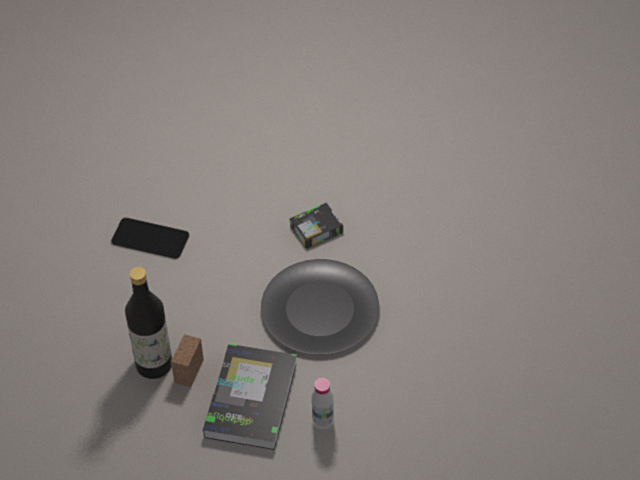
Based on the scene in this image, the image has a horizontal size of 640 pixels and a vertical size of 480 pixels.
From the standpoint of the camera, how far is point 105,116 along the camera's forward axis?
3.347 m

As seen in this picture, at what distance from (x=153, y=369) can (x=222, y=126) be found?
711mm

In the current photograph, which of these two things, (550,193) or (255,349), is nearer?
(255,349)

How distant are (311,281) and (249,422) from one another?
0.385 metres

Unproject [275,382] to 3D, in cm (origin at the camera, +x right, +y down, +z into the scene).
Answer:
(-8.9, 28.4, 283.5)

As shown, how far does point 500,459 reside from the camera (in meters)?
2.753

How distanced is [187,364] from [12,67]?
3.431 ft

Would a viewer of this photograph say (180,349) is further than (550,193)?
No

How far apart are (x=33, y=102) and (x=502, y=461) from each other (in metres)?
1.425

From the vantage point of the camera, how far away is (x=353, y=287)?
9.870 feet

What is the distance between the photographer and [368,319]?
2.951 metres

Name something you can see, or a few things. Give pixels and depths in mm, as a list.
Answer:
- box [316,225]: 3091 mm
- phone [150,238]: 3101 mm

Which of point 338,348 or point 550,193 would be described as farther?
point 550,193

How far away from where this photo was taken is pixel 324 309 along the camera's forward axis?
2.979 meters

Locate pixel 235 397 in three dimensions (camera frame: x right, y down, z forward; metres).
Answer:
(-0.167, 0.311, 2.814)

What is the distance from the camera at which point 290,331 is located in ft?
9.640

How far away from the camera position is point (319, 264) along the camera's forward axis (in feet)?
9.986

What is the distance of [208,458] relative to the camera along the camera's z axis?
2.762 meters
